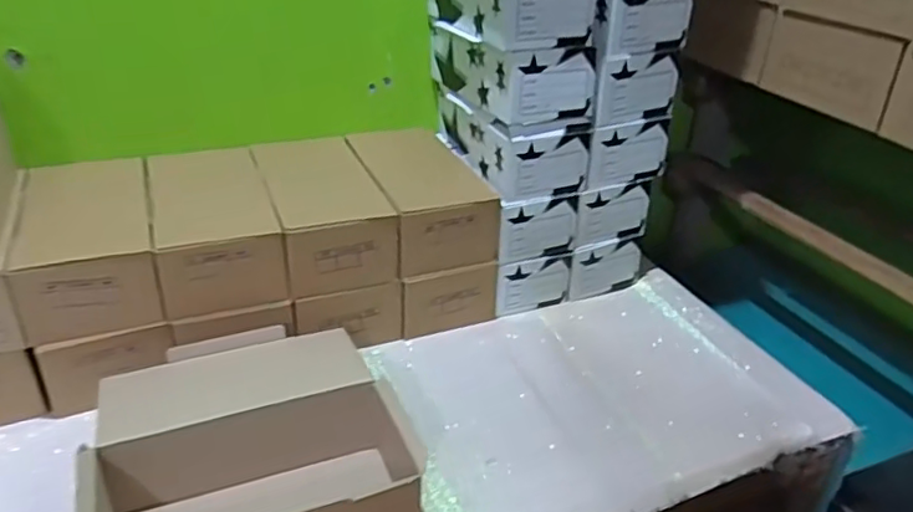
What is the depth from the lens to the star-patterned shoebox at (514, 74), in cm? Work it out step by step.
Opposite edges: (434, 69), (595, 90)
Actual span across the line of sight: about 22.3 cm
Span in the image = sqrt((595 - 434)^2 + (90 - 69)^2) = 162 px
Focal length: about 700 px
Distance from the camera = focal length * actual span / span in the image = 700 * 22.3 / 162 = 96.4 cm
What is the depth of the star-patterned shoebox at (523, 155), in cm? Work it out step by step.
Opposite edges: (440, 125), (588, 167)
Actual span across the line of sight: about 22.3 cm
Span in the image = sqrt((588 - 440)^2 + (167 - 125)^2) = 154 px
Distance from the camera = focal length * actual span / span in the image = 700 * 22.3 / 154 = 101.4 cm
